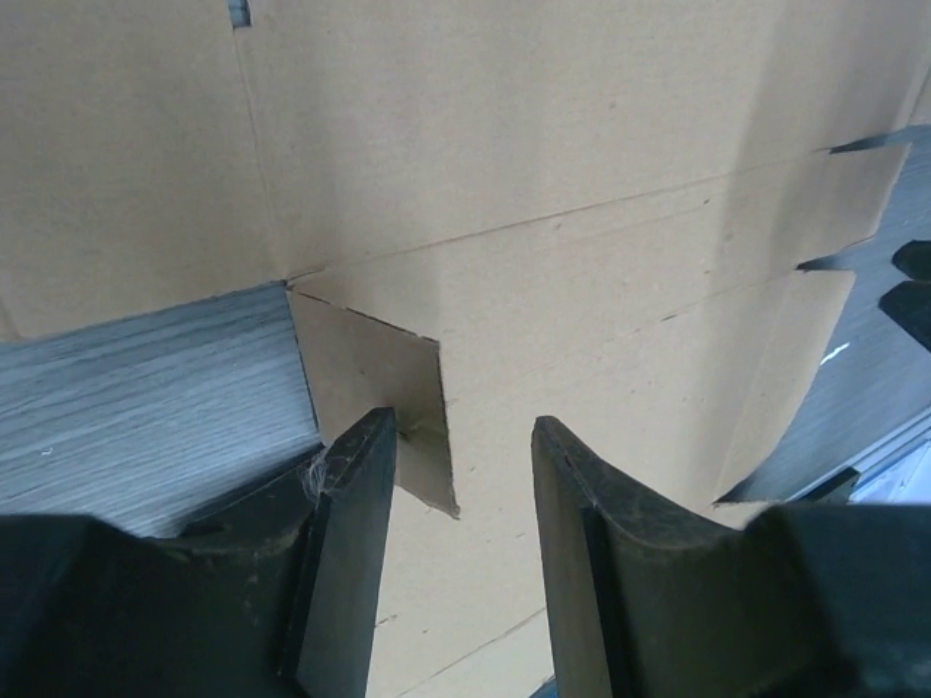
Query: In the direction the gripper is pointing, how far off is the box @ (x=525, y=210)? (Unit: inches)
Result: Approximately 2.9 in
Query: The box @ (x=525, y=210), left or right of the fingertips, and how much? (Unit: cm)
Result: 2.2 cm right
